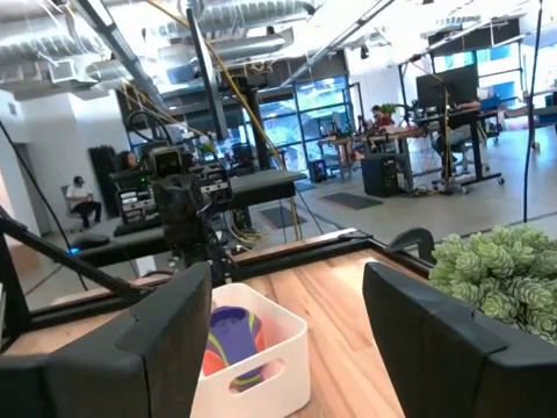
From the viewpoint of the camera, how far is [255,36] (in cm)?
495.9

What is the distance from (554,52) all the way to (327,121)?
3.01 m

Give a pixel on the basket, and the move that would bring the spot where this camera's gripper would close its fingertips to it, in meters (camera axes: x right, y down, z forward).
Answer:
(277, 350), offset (-0.006, 0.114, 0.245)

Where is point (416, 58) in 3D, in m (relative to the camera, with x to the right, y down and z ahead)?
(1.845, -2.026, 5.152)

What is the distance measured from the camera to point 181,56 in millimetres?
4773

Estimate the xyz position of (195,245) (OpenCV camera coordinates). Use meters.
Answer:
(-0.168, 0.074, 0.750)

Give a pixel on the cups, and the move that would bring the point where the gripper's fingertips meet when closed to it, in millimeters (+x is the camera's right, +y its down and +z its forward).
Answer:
[233, 334], offset (-53, 116, 291)

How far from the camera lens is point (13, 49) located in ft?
12.06

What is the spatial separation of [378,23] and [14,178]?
5.20m

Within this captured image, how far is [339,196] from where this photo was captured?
517.8 centimetres

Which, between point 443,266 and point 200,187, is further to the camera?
point 200,187

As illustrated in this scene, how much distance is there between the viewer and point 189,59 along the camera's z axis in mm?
4803

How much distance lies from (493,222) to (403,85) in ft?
9.53

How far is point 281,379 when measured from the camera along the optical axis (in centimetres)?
36.2

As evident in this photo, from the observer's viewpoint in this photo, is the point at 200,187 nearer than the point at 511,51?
Yes

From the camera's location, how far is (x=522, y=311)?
1.066 feet

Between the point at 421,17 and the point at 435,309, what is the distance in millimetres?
6049

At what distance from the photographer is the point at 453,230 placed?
120.80 inches

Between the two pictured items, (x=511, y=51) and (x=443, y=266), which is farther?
(x=511, y=51)
